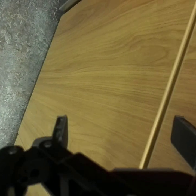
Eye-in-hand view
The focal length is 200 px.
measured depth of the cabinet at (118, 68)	0.318 m
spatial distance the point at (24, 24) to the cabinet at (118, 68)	0.581 m
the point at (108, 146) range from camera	0.271 m
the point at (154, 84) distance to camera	0.246 m
